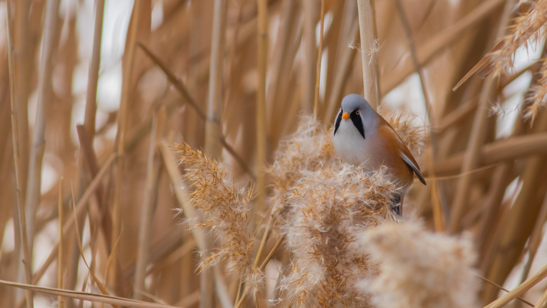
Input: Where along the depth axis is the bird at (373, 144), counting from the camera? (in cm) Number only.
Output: 39.7
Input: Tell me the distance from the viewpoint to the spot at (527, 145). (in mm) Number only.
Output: 417
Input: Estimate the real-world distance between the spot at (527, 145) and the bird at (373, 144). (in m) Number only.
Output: 0.126
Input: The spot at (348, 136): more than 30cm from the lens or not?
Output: Yep
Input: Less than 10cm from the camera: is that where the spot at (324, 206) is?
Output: Nope
